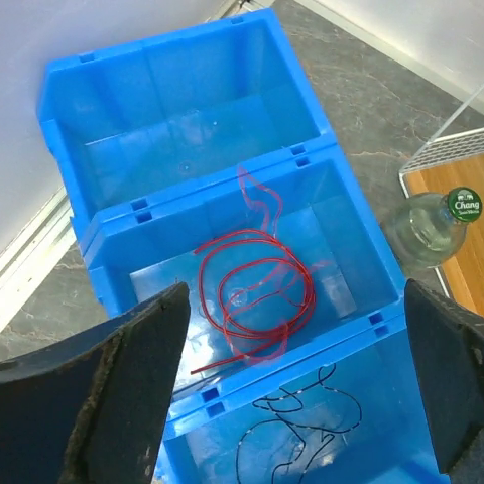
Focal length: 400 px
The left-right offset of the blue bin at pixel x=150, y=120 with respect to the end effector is 0.16 metres left.
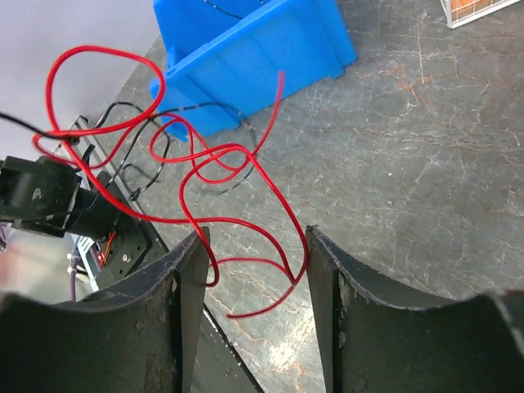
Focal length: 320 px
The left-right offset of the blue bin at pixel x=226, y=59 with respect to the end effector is 0.03 metres left.
